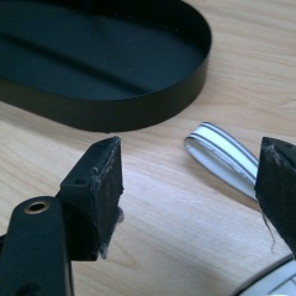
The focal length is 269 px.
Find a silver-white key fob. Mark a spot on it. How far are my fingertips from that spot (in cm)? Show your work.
Where the fingertips would meet: pixel (189, 163), depth: about 11.2 cm
Silver-white key fob: pixel (224, 158), depth: about 14.9 cm
Forward = object depth - fingertip depth = 14.9 - 11.2 = 3.7 cm
Right of the fingertips: about 2.3 cm
Down from the fingertips: about -0.1 cm
Straight-line distance = sqrt(forward^2 + right^2 + down^2) = sqrt(3.7^2 + 2.3^2 + (-0.1)^2) = 4.4 cm
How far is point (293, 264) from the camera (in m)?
0.122
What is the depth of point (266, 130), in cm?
18.9
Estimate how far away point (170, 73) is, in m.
0.224
